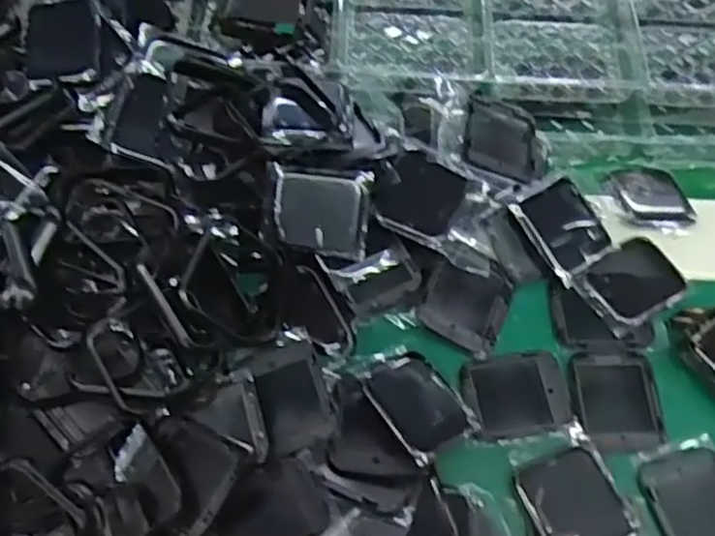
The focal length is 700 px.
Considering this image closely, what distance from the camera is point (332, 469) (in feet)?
0.784

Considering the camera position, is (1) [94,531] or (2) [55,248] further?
(2) [55,248]

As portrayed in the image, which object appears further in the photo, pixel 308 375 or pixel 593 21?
pixel 593 21

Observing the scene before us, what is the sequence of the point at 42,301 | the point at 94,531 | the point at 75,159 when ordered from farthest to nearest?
1. the point at 75,159
2. the point at 42,301
3. the point at 94,531

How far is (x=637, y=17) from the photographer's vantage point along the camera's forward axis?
1.146 feet

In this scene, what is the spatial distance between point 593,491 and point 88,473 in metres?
0.177

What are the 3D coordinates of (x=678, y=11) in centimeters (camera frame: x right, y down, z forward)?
(16.3, -13.0, 35.4)

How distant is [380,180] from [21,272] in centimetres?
13.5

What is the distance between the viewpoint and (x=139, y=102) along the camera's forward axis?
0.942 ft

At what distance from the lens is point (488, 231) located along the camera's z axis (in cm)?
28.7

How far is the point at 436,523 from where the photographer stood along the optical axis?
235 mm

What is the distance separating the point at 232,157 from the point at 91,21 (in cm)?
8.3

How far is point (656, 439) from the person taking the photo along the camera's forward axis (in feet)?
0.865

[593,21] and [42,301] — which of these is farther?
[593,21]

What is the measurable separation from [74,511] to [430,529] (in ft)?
0.372

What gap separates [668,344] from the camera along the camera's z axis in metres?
0.281

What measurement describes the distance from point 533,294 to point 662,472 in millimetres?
82

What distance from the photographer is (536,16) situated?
0.350 m

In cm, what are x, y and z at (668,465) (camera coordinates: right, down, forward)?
(11.6, 7.4, 26.0)

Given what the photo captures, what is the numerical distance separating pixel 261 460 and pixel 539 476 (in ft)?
0.327

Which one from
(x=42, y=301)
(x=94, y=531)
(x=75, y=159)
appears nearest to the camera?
(x=94, y=531)

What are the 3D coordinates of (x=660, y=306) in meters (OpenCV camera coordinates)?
(0.124, 0.016, 0.287)

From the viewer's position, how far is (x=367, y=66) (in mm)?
327
